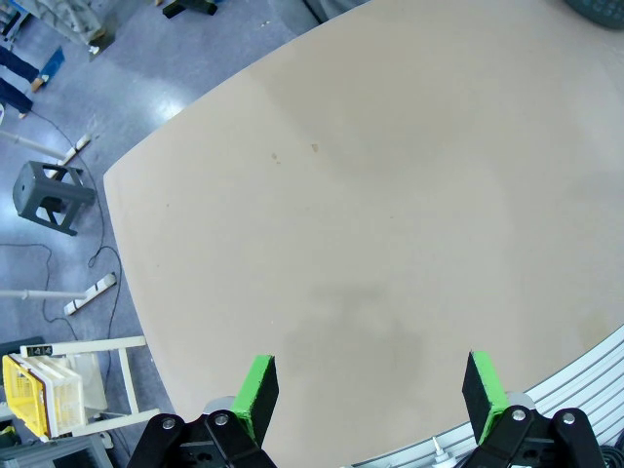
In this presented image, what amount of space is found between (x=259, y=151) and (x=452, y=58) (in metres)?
0.302

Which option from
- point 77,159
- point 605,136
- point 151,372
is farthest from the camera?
point 77,159

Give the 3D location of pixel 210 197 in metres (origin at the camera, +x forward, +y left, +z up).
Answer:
(0.498, 0.147, 0.060)

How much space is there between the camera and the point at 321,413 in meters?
0.415

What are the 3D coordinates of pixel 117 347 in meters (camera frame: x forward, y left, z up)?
(1.357, 0.860, -0.483)

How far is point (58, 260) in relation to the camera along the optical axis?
1850 mm

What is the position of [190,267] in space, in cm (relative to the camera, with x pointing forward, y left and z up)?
(49.5, 17.6, -4.2)

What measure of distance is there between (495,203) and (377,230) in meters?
0.150

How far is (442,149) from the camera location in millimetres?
409

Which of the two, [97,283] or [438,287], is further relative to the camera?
[97,283]

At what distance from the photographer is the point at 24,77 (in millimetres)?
1973

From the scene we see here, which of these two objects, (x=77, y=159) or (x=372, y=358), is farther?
(x=77, y=159)

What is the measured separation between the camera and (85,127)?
1899 millimetres

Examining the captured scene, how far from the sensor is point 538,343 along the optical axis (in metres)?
0.347

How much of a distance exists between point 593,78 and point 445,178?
0.961 feet

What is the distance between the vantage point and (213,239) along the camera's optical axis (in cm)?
48.8

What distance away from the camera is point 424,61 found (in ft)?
1.397

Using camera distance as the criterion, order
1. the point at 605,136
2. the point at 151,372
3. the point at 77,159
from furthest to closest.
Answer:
the point at 77,159 → the point at 151,372 → the point at 605,136

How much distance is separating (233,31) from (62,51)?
6.146ft

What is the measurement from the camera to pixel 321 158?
1.492 feet

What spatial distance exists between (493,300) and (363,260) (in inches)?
6.54

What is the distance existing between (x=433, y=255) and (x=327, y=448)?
28.2cm

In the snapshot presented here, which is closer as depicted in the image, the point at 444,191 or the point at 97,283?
the point at 444,191
